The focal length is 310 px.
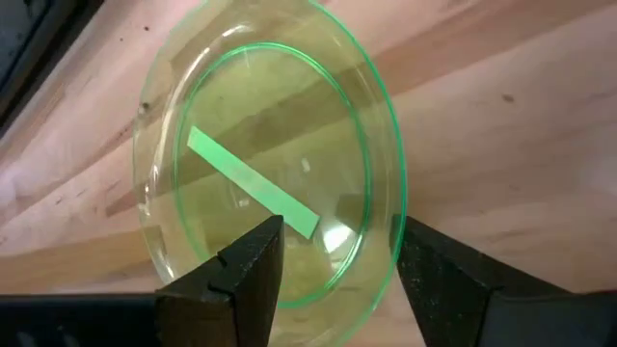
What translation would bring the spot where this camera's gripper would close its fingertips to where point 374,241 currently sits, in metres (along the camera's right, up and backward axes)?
(0.011, -0.006, -0.006)

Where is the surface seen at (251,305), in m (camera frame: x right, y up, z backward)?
(-0.014, -0.029, -0.068)

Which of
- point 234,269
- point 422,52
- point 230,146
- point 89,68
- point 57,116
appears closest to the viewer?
point 234,269

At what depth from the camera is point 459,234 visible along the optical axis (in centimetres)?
10.0

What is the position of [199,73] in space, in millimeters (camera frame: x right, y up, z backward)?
(-61, 52, -163)

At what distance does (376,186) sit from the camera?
11.3 cm

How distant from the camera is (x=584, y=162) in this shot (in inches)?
3.28

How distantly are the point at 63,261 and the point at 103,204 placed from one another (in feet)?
0.366

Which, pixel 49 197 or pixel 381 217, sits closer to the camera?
pixel 381 217

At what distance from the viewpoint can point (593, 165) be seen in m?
0.082

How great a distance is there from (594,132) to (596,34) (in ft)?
0.083

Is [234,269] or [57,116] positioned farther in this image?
[57,116]

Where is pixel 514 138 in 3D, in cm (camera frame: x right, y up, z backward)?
(5.8, 1.0, -9.1)

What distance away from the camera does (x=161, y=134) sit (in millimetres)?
187

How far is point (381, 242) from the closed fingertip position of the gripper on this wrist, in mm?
15

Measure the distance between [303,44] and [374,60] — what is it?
0.105 ft

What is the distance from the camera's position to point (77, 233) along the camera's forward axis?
0.270 meters

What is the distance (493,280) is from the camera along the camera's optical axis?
6.2 cm

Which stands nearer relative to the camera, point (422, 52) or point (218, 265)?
point (218, 265)

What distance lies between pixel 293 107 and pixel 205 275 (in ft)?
0.273

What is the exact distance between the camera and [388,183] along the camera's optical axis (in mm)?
110

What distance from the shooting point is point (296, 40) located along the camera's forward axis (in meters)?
0.128

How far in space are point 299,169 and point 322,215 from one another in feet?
0.070

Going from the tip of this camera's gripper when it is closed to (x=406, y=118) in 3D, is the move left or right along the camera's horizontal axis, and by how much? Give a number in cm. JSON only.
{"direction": "right", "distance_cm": 2.0}

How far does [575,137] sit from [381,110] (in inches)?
2.18

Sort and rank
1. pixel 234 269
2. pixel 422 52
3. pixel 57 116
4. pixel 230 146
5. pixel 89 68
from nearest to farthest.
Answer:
pixel 234 269
pixel 422 52
pixel 230 146
pixel 89 68
pixel 57 116

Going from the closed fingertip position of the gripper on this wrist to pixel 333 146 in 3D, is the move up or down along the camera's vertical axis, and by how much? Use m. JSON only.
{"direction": "up", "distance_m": 0.029}
